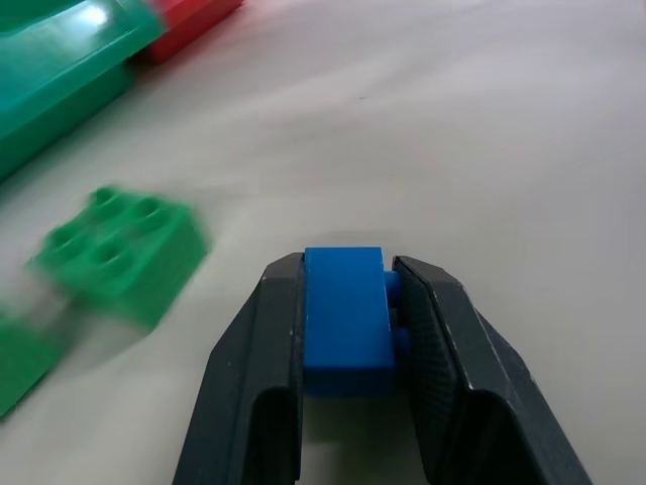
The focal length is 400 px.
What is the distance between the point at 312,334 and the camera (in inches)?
3.22

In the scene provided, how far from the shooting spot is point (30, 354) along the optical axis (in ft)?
0.33

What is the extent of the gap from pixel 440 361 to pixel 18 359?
10.2cm

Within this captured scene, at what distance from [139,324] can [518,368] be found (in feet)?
0.32

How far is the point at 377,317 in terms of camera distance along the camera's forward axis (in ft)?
0.27

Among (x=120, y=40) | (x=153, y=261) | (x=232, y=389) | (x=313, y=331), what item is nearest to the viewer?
(x=232, y=389)

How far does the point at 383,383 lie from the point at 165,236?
2.87 inches

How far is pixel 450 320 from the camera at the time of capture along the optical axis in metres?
0.07

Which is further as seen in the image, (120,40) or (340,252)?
(120,40)

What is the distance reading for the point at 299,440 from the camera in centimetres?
6.6

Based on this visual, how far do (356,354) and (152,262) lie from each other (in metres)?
0.06

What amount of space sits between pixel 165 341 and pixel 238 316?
5.3 cm

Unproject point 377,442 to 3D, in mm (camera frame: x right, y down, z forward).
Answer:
(12, 42, 84)

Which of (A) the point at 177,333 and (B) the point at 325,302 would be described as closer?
(B) the point at 325,302

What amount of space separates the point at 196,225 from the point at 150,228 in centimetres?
1.4

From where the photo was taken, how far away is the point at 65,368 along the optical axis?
0.359ft

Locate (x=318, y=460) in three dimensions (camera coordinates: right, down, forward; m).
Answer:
(-0.001, 0.045, 0.083)

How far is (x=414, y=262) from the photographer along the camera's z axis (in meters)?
0.09

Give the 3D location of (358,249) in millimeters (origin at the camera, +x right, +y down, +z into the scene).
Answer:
(9, 1, 98)

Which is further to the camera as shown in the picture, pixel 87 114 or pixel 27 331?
pixel 87 114

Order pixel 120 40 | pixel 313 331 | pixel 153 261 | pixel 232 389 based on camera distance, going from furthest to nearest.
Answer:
pixel 120 40
pixel 153 261
pixel 313 331
pixel 232 389

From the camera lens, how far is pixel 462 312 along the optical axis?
6.9 cm

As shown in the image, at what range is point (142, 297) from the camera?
0.11m
